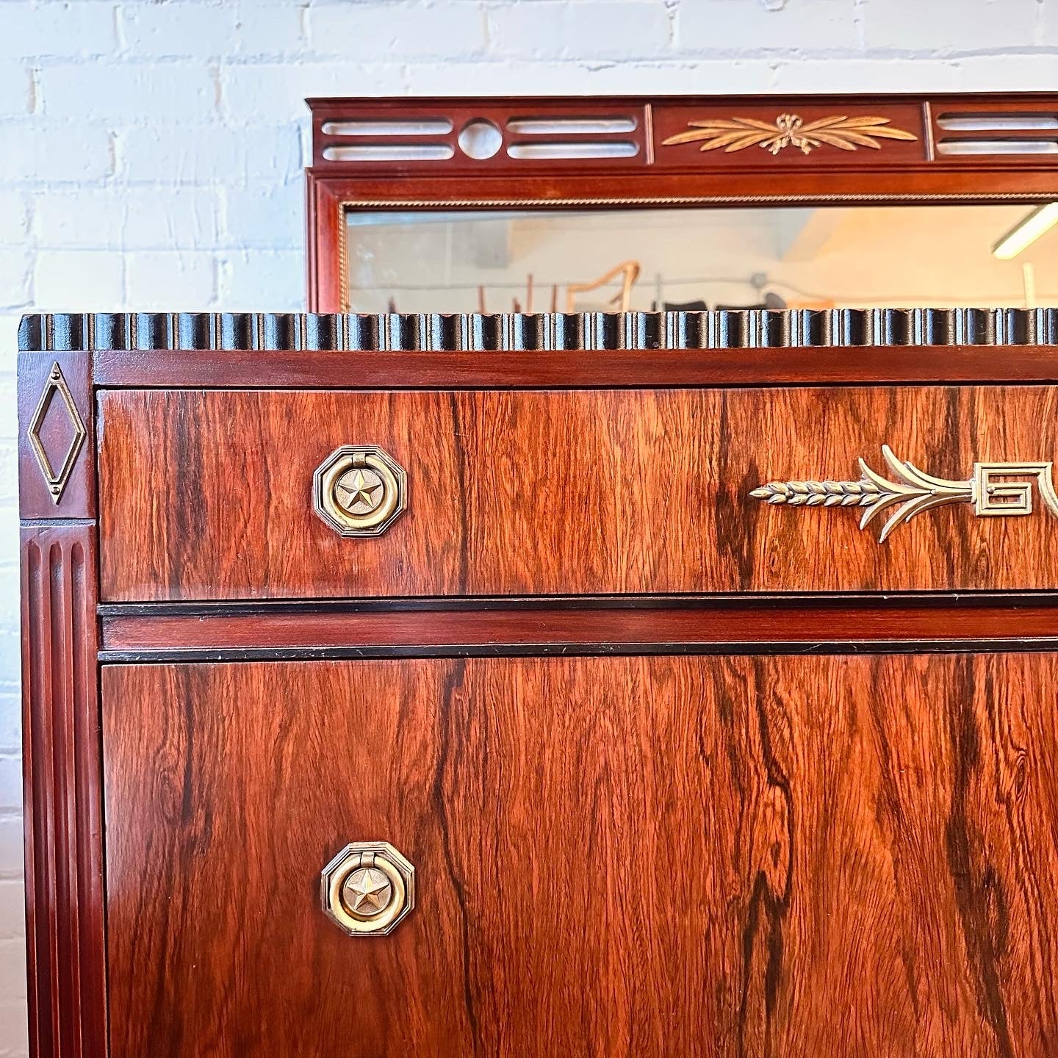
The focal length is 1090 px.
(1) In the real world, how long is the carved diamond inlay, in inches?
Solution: ~2.9in
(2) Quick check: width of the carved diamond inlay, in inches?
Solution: ~1.3in
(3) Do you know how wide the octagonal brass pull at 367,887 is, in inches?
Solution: ~2.0in
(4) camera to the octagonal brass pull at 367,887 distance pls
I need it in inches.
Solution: ~23.0in
